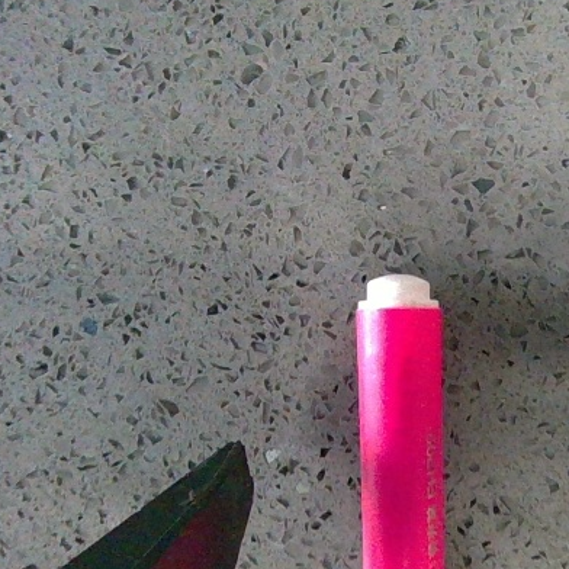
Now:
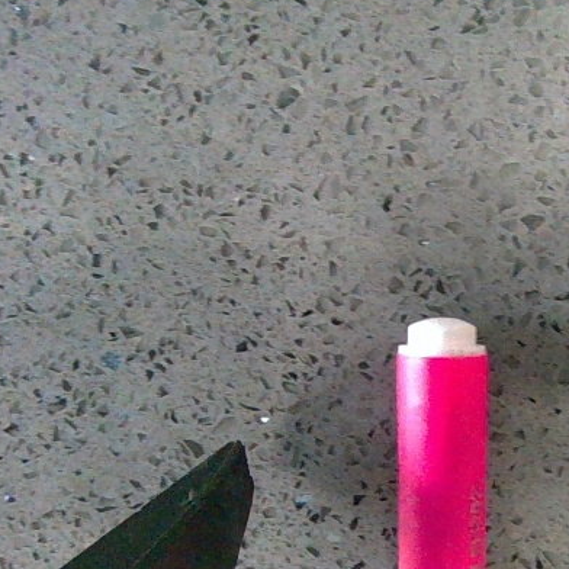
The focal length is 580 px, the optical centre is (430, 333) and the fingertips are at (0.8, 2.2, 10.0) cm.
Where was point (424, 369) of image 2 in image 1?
[379, 320]
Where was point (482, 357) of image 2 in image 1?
[435, 309]
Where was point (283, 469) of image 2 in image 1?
[253, 424]
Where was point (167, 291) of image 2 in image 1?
[141, 258]
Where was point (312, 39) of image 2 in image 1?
[274, 18]
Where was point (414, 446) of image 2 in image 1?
[372, 396]
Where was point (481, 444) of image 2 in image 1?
[434, 392]
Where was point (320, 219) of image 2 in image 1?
[284, 188]
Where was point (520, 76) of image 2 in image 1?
[469, 48]
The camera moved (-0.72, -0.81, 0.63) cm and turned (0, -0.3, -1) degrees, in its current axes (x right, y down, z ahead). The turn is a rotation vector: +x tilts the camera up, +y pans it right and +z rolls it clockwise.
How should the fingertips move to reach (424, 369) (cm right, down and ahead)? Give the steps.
In image 1: (379, 320)
Lens distortion: small
With the camera's turn undone = (379, 320) rotated by (0, 0.3, 1) degrees = (382, 319)
Disparity in y = 319 - 369 = -50 px
Pixels from centre = 319 - 333 = -14 px
Depth = (focal length · move down - pixels from centre · move ahead) / disparity = (580 · (-0.81) - (-14) · 0.63) / (-50) = (-469.8 - (-8.82)) / (-50) = -460.98 / (-50) = 9.2 cm
Right of the camera = (x - centre x) · depth / focal length = (424 - 430) · 9.2 / 580 = -0.1 cm
Down from the camera = (y - centre y) · depth / focal length = (369 - 333) · 9.2 / 580 = 0.6 cm
Offset = (right, down, depth) - fingertips = (-0.1, 0.6, 9.2) - (0.8, 2.2, 10.0) = (-0.9, -1.6, -0.8) cm
If I closed now, would that point be between the fingertips? no
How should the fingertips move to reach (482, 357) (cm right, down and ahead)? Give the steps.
In image 1: (435, 309)
Lens distortion: small
With the camera's turn undone = (435, 309) rotated by (0, 0.3, 1) degrees = (438, 309)
Disparity in y = 309 - 357 = -48 px
Pixels from centre = 309 - 333 = -24 px
Depth = (focal length · move down - pixels from centre · move ahead) / disparity = (580 · (-0.81) - (-24) · 0.63) / (-48) = (-469.8 - (-15.12)) / (-48) = -454.68 / (-48) = 9.5 cm
Right of the camera = (x - centre x) · depth / focal length = (482 - 430) · 9.5 / 580 = 0.9 cm
Down from the camera = (y - centre y) · depth / focal length = (357 - 333) · 9.5 / 580 = 0.4 cm
Offset = (right, down, depth) - fingertips = (0.9, 0.4, 9.5) - (0.8, 2.2, 10.0) = (0.1, -1.8, -0.5) cm
If I closed now, would that point be between the fingertips? no
